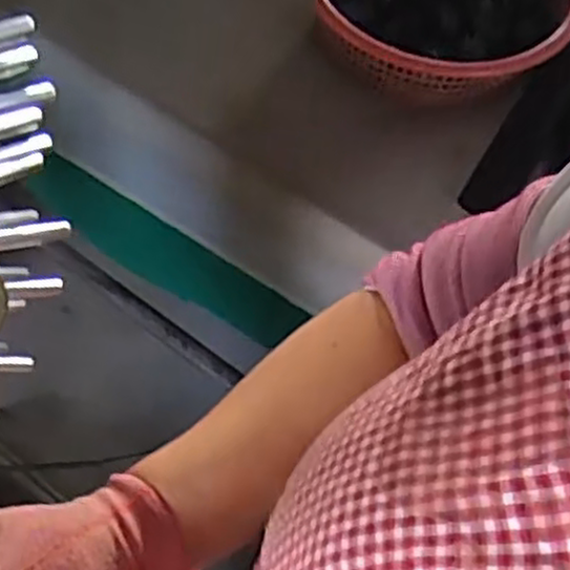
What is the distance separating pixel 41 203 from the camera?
3.902ft

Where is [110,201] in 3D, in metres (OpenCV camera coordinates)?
(-0.237, -0.113, 1.047)

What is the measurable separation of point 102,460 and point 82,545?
39.03 inches

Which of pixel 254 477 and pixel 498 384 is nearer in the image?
pixel 498 384

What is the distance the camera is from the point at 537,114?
2.776 feet

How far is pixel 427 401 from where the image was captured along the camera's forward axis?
253 millimetres

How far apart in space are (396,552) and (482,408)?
1.92 inches

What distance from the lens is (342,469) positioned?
263 mm

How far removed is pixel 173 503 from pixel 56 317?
1266 millimetres

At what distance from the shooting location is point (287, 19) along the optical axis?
91.1cm

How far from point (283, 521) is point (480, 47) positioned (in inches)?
29.31

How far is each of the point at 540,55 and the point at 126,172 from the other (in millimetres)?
494

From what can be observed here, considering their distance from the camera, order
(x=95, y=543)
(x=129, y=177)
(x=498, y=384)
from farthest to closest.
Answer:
(x=129, y=177) → (x=95, y=543) → (x=498, y=384)

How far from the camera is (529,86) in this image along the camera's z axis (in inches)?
32.96

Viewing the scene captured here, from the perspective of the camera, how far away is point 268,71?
91.5cm

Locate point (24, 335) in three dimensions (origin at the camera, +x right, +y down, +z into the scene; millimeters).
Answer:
(-534, 103, 1569)

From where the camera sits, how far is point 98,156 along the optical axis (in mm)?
994

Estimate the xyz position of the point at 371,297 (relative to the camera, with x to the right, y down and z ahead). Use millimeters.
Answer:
(42, 6, 397)

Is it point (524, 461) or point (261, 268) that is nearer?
point (524, 461)

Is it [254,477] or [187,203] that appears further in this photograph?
[187,203]

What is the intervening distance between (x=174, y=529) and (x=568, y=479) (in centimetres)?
20.6

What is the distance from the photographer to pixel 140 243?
3.529 ft

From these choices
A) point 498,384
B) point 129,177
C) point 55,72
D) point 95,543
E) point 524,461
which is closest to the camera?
point 524,461
